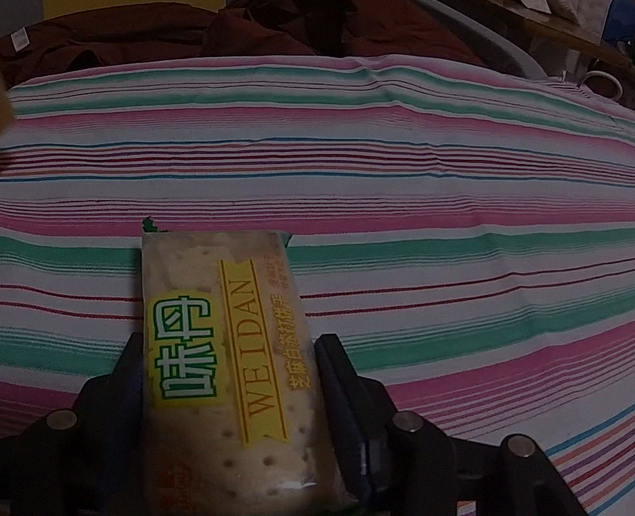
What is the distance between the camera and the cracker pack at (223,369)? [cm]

10.1 cm.

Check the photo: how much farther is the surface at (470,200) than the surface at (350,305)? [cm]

5.6 cm.

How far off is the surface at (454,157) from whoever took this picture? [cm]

22.8 cm.

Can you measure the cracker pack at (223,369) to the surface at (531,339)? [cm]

12.2 cm.

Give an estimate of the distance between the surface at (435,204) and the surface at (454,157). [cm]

5.4 cm.

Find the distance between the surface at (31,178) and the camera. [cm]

16.2 cm.

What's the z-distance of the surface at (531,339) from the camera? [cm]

14.6 cm.

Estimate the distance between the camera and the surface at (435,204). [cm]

19.4 cm.

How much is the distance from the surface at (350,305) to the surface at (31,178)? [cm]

16.5 cm.

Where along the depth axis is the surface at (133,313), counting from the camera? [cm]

12.5 cm.

